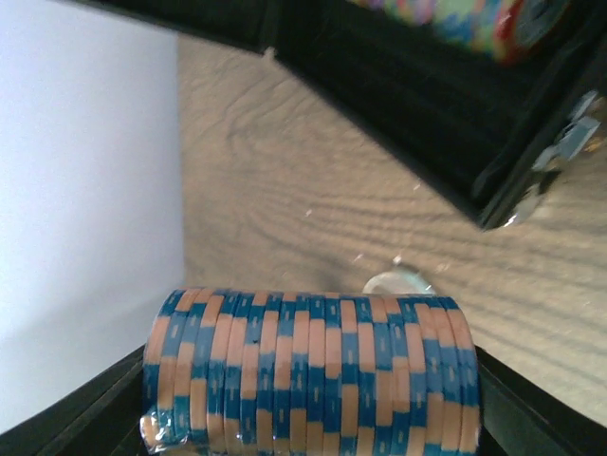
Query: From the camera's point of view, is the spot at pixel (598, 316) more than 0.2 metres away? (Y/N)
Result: N
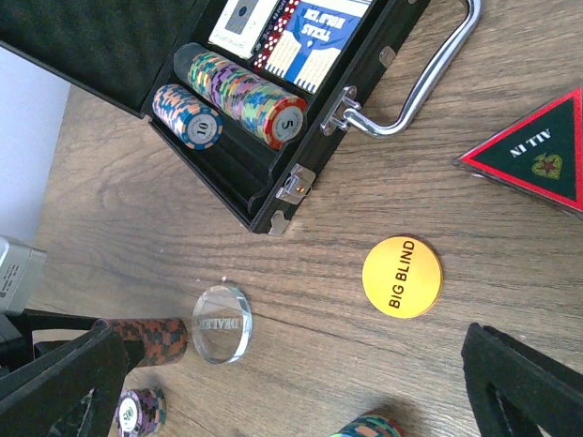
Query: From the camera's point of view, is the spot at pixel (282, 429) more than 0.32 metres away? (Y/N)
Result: N
